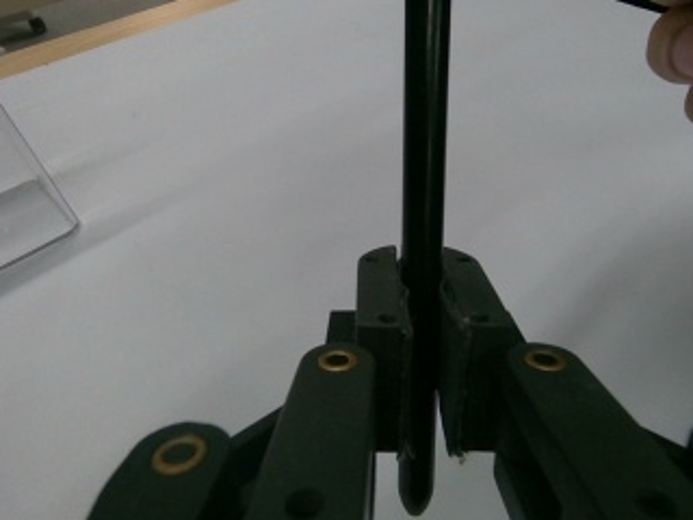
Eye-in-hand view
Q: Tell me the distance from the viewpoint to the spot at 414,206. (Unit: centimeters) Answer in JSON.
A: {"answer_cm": 7.8}
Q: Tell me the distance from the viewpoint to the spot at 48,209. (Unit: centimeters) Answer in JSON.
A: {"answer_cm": 22.1}
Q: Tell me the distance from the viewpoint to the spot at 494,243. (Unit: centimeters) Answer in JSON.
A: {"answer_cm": 21.8}
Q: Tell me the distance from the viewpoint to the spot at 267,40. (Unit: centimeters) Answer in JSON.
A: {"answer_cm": 36.6}
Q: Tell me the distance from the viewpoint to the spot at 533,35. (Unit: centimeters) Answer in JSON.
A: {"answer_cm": 35.5}
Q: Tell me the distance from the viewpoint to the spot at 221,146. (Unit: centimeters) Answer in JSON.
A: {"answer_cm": 27.8}
